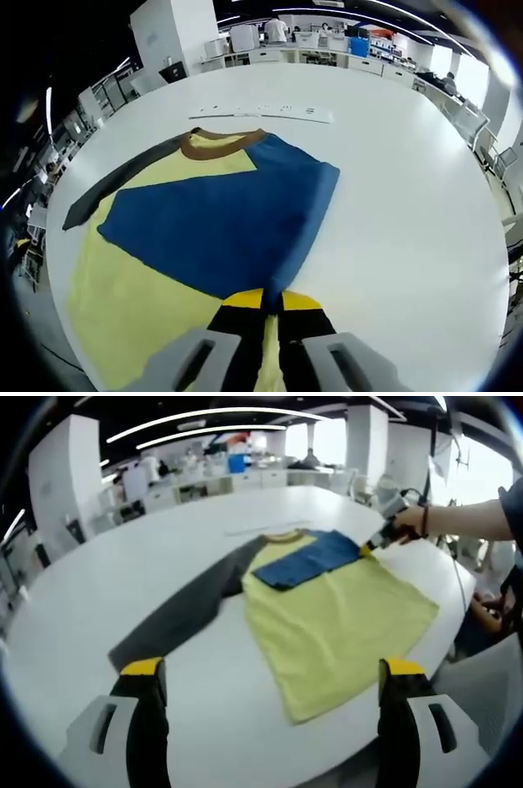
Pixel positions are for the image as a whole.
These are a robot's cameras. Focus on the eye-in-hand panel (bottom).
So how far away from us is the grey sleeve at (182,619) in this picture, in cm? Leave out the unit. 28.9
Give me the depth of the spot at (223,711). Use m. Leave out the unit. 0.181
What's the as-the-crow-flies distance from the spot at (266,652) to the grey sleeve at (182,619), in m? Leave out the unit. 0.152
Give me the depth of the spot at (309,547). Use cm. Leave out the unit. 43.7
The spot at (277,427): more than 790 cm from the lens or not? nope
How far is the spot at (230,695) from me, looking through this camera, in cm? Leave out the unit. 19.8
